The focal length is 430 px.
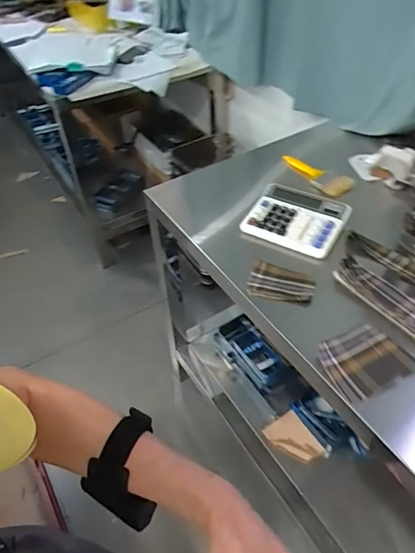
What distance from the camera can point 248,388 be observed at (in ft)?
4.500

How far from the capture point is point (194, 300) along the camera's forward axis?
1942 mm

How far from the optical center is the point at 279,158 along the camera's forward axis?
4.409ft

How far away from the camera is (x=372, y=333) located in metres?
0.702

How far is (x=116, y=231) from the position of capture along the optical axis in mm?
2081

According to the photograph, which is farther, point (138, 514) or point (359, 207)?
point (359, 207)

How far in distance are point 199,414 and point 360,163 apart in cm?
98.4

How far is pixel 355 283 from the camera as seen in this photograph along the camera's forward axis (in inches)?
30.43

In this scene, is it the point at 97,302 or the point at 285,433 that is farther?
the point at 97,302

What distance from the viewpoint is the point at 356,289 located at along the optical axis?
0.781 metres

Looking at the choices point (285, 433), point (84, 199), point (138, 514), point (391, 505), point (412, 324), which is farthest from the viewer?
point (84, 199)

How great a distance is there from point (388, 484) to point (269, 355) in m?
0.446

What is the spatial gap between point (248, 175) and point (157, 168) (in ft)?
3.591

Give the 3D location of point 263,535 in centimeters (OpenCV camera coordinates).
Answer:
(4.1, 18.9, 31.2)

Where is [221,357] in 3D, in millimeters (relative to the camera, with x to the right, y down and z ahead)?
(47, 269, 1427)

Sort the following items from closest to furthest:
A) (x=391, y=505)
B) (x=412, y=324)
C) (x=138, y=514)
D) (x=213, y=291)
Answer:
(x=138, y=514) → (x=412, y=324) → (x=391, y=505) → (x=213, y=291)

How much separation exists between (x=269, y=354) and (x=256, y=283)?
21.44 inches

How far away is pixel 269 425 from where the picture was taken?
1.227 metres

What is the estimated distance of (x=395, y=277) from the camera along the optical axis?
89.2 centimetres

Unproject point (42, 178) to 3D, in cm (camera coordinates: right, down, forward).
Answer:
(-104.7, -62.2, 271.2)

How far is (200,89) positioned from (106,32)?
643 millimetres

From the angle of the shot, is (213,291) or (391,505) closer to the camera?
(391,505)

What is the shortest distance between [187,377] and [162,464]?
1259mm
